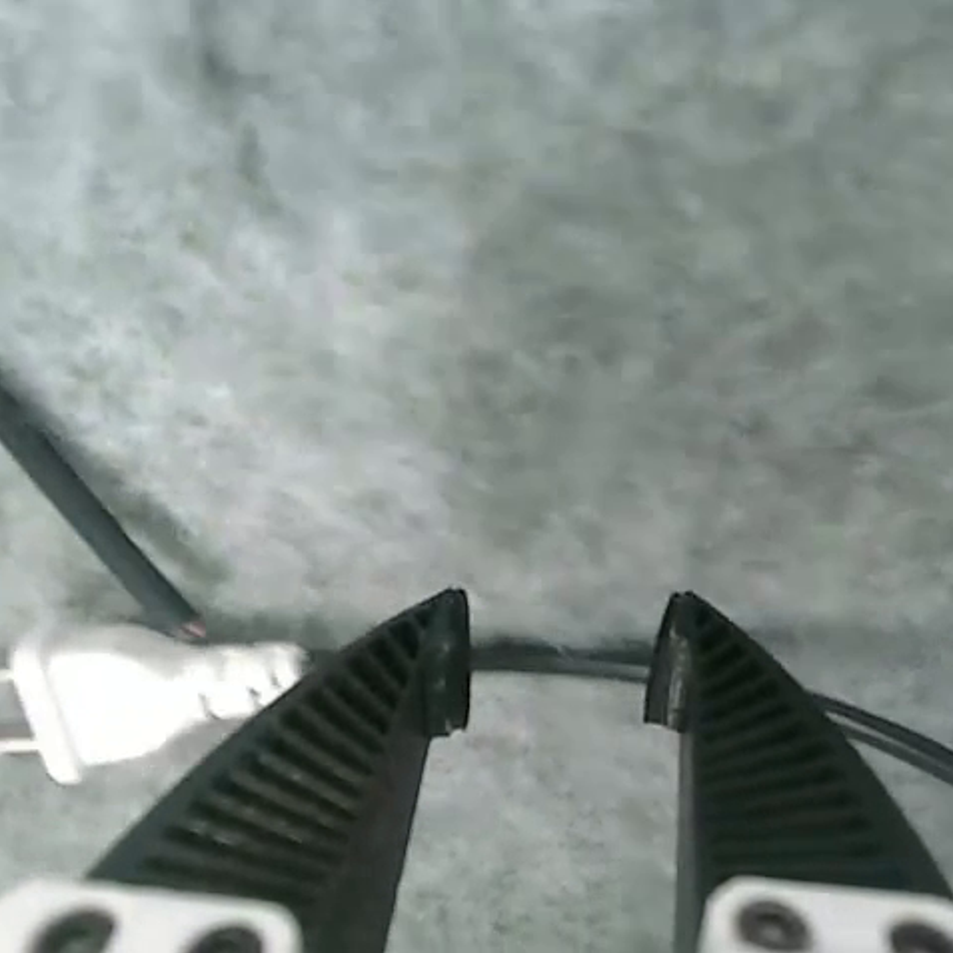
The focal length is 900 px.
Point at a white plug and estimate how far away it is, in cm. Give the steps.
Pixel: (106, 696)
Edge pixels: (106, 627), (154, 749)
Apparent span = √((154 - 106)² + (749 - 627)²) = 131 px
Physical span ≈ 2.2 cm
Distance = focal length · physical span / apparent span = 900 · 2.2 / 131 = 15.1 cm
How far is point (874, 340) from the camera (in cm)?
11.9
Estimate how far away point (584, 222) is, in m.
0.115
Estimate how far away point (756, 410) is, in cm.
12.4
